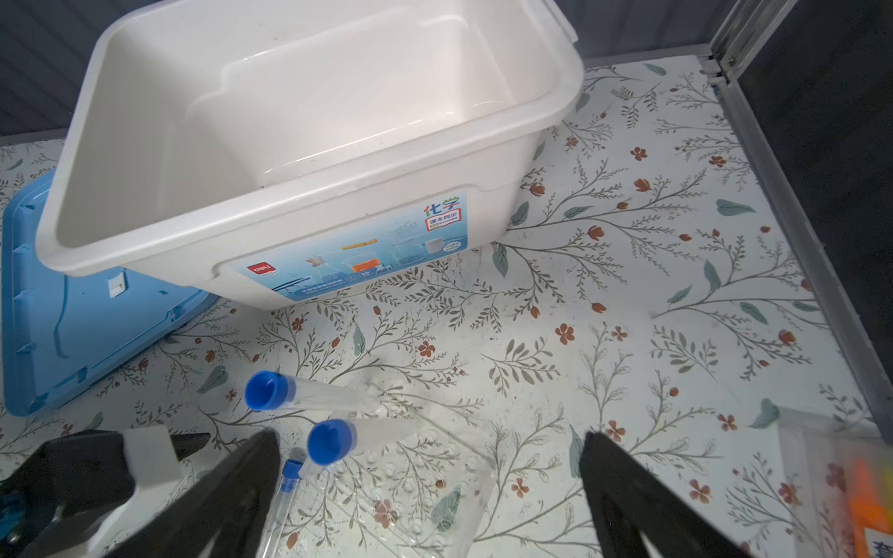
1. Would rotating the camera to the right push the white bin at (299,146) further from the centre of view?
yes
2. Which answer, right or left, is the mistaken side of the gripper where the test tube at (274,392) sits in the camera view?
right
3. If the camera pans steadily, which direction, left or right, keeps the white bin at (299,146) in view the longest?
left
